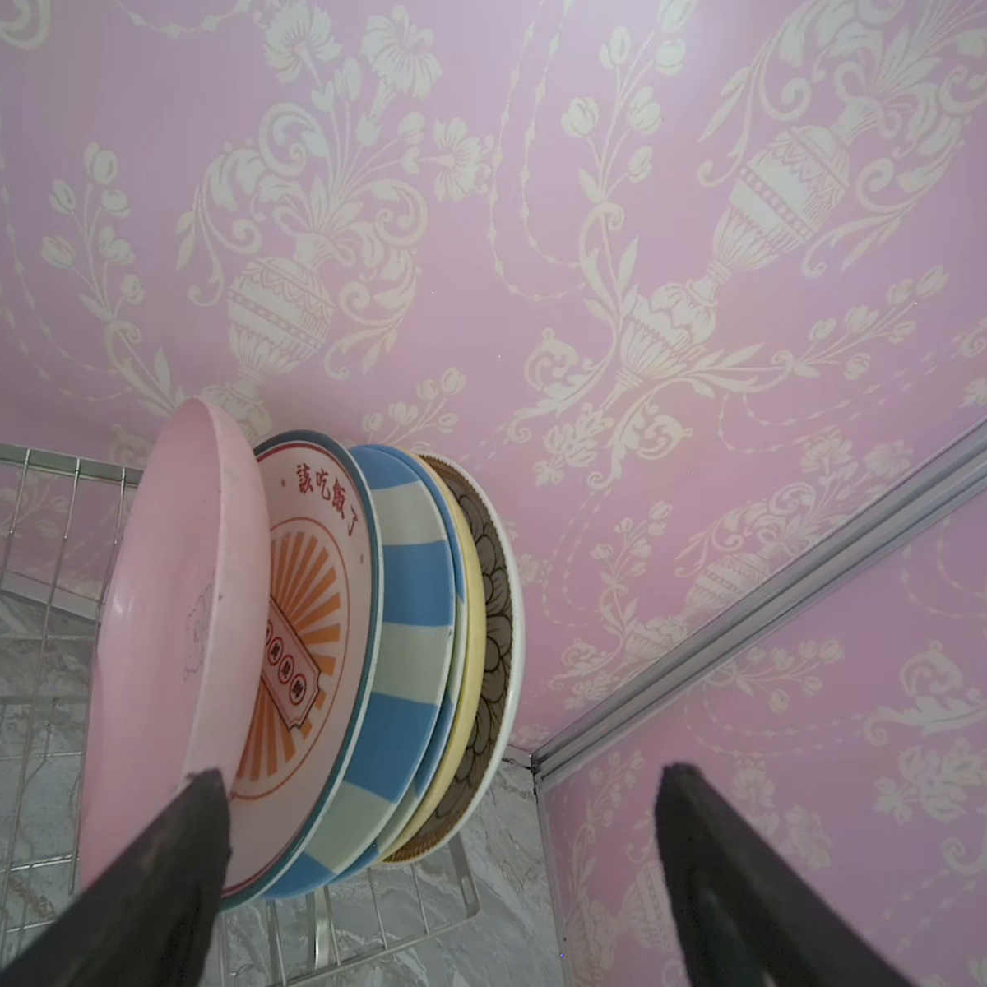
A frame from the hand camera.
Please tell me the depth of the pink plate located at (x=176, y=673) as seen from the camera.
Close to 25.6 cm.
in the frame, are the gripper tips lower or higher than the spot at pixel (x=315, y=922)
In the frame, the gripper tips appear higher than the spot at pixel (x=315, y=922).
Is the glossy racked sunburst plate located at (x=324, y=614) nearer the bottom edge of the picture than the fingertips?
No.
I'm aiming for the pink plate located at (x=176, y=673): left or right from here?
Confirmed: left.
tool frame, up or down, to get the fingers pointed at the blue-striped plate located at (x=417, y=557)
Go down.
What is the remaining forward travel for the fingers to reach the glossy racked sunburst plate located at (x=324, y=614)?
Approximately 13.8 cm.
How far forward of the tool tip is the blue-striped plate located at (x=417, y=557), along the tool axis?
About 14.7 cm.
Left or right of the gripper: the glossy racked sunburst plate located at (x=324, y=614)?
Should be left.
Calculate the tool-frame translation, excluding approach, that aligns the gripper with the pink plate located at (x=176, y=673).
Move the gripper 12.2 cm left and 9.9 cm down.
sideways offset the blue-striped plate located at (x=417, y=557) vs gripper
Looks like 1.1 cm left.
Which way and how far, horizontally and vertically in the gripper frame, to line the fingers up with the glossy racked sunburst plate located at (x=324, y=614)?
Shift 5.3 cm left and 7.4 cm down.
